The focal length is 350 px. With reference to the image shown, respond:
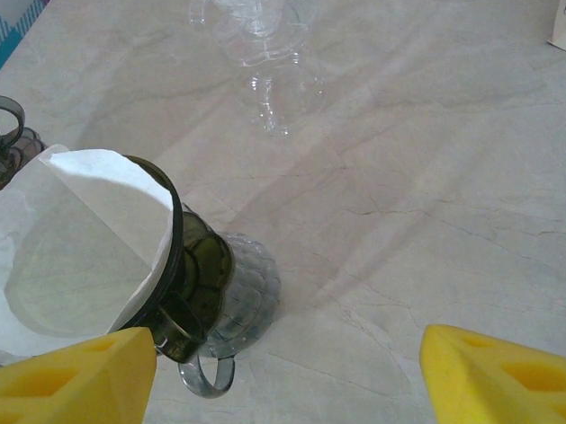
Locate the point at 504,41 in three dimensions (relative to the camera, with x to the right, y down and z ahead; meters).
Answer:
(0.229, -0.176, 0.363)

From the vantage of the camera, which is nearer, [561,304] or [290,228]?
[561,304]

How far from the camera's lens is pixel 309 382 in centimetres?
28.1

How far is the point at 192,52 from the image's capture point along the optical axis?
0.49 metres

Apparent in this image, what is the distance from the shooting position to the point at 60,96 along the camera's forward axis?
1.718 feet

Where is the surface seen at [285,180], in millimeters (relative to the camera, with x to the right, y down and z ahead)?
(3, -33, 363)

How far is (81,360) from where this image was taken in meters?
0.07

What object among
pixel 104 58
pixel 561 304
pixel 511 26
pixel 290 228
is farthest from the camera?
pixel 104 58

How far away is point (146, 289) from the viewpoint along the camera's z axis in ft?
0.48

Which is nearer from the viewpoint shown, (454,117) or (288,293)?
(288,293)

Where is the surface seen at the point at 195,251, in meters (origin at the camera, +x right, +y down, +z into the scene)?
(-0.059, 0.026, 0.238)

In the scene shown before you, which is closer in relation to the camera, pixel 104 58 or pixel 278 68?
pixel 278 68

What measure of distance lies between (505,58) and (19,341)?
1.477ft

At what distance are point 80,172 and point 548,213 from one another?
33.9cm

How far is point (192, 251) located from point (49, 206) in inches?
3.41

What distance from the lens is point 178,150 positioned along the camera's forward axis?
0.42 m

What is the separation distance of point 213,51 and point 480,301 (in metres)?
0.43

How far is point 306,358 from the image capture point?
0.29 m

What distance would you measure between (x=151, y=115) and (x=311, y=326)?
334mm

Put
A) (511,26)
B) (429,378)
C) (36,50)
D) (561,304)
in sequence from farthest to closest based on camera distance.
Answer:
(36,50)
(511,26)
(561,304)
(429,378)

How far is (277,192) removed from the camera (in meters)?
0.36

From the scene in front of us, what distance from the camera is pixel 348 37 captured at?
0.42 m

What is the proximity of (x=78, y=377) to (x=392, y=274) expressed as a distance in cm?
26.8
